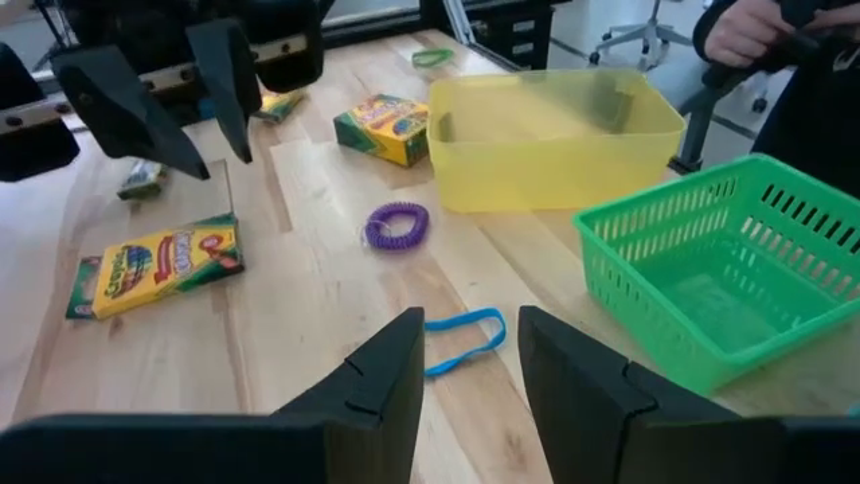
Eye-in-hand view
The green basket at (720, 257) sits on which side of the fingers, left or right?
Right
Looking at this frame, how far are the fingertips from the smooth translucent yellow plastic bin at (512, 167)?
22.8 cm
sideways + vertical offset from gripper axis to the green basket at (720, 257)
Right: 19.0 cm, then down: 5.5 cm
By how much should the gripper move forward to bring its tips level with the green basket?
18.5 cm
